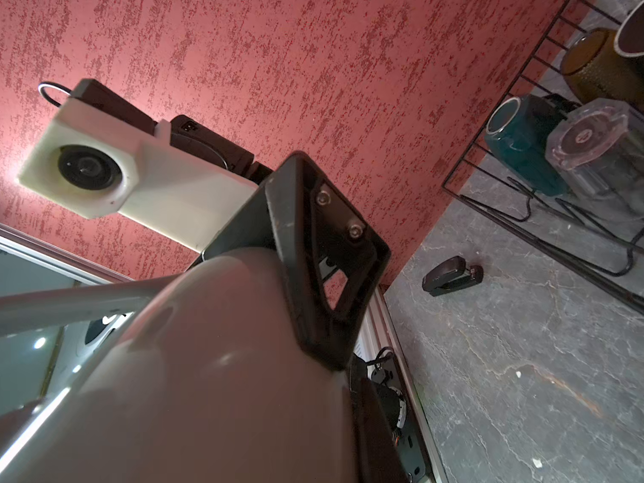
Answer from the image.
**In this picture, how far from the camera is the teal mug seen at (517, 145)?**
I'd estimate 32 cm.

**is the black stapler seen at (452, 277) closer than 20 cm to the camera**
no

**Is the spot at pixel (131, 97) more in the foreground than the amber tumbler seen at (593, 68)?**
no

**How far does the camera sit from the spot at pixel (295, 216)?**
Approximately 10 cm.

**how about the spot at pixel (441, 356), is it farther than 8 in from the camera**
yes

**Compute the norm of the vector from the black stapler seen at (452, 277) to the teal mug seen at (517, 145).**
It comes to 21 cm.

